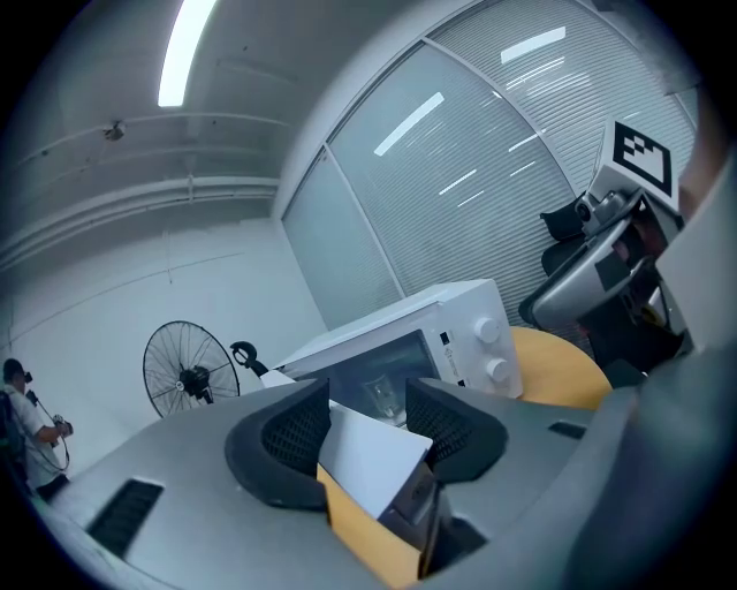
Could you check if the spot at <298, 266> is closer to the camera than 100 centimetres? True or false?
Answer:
false
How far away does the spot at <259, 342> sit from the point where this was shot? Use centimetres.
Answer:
Close to 146.4 centimetres.
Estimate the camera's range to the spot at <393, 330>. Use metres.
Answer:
Roughly 0.288 metres from the viewpoint.
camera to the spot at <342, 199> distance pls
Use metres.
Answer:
Depth: 1.208 metres.
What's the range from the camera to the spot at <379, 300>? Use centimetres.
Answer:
126.2 centimetres.
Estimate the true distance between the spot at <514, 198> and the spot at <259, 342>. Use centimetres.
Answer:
I get 210.5 centimetres.
